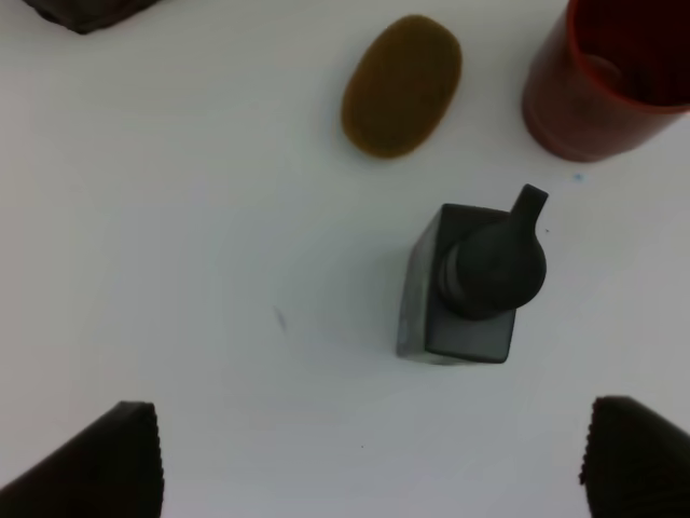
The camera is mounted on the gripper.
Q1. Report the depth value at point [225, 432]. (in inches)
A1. 13.5

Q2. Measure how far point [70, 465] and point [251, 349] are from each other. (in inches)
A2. 10.1

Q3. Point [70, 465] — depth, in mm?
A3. 93

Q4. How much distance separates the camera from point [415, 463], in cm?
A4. 34.4

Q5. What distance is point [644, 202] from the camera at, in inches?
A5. 14.6

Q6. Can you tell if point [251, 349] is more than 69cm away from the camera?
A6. no

